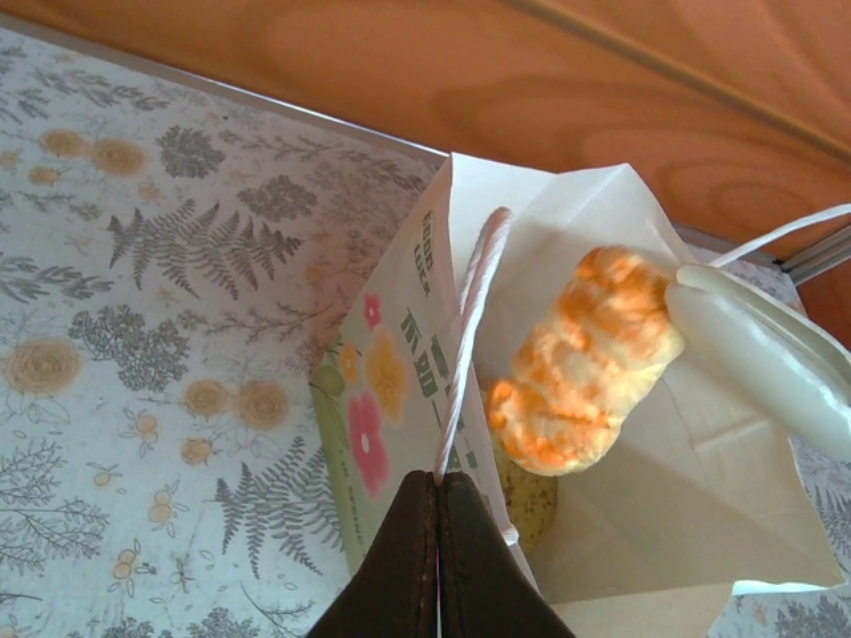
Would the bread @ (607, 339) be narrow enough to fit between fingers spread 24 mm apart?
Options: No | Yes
No
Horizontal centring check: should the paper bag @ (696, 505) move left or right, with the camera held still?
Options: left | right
left
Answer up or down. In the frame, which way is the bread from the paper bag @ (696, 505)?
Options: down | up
up
